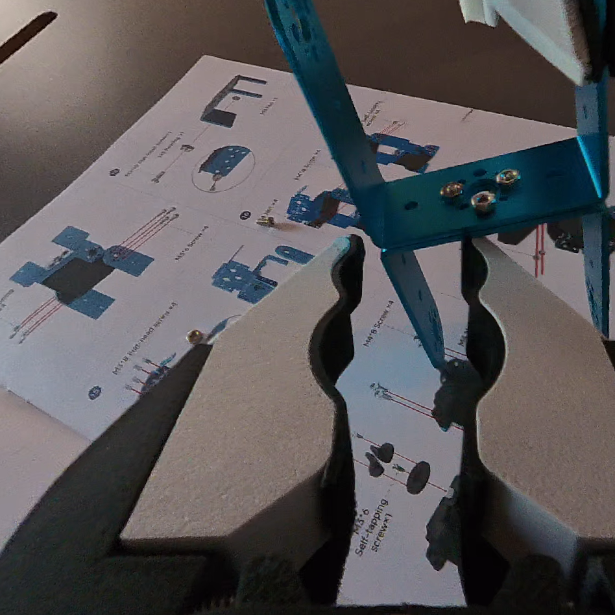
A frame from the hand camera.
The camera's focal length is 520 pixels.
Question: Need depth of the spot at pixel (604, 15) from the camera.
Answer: 0.079m.

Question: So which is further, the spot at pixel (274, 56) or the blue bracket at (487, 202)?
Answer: Farther: the spot at pixel (274, 56)

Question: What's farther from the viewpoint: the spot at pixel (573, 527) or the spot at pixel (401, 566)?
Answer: The spot at pixel (401, 566).

